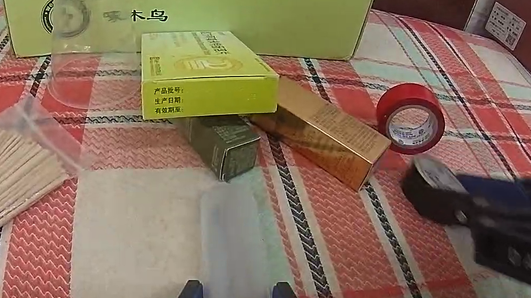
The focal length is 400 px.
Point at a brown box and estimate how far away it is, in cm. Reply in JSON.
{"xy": [337, 141], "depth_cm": 21.3}
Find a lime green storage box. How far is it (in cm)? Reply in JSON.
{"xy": [286, 5], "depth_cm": 26.8}
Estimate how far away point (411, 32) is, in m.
0.395
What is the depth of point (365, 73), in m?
0.316
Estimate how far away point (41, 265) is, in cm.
16.5
